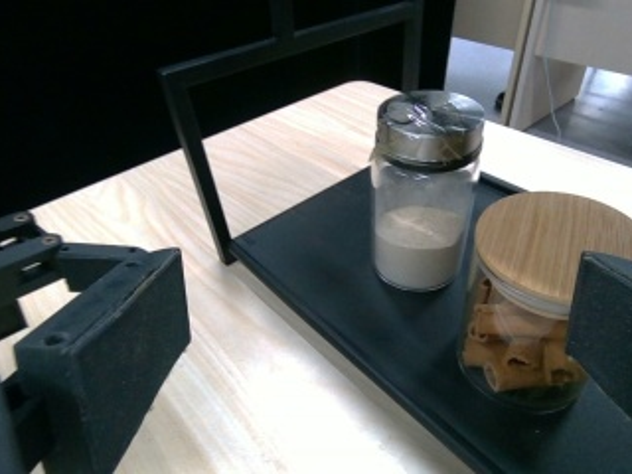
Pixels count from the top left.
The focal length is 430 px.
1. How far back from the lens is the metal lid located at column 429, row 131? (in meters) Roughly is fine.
0.22m
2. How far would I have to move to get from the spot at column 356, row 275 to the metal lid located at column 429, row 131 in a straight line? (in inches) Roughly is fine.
5in
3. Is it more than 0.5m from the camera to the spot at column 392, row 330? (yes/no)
no
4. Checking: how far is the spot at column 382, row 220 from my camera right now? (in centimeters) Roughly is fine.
26cm
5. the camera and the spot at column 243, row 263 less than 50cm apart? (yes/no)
yes
